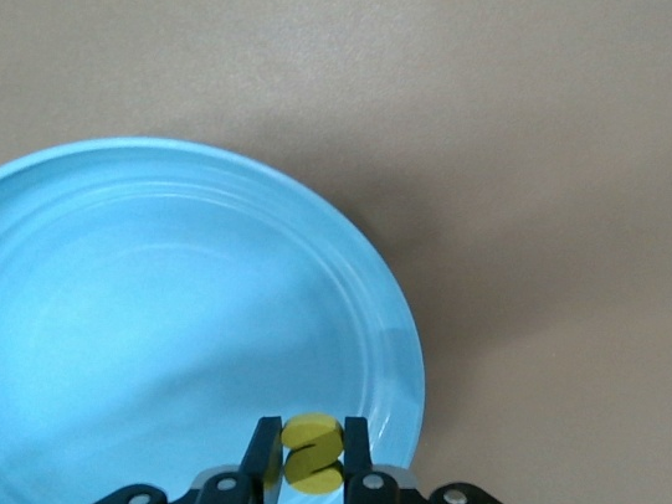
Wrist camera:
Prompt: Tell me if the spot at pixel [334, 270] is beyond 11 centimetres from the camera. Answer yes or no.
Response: Yes.

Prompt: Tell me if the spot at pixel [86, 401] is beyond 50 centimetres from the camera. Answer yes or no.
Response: No.

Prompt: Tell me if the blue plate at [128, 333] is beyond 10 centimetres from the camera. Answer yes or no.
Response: Yes.

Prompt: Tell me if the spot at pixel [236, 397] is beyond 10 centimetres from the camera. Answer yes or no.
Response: Yes.

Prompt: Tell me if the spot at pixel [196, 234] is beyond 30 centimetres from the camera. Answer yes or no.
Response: No.

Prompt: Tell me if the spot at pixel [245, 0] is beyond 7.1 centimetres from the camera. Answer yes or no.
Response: Yes.

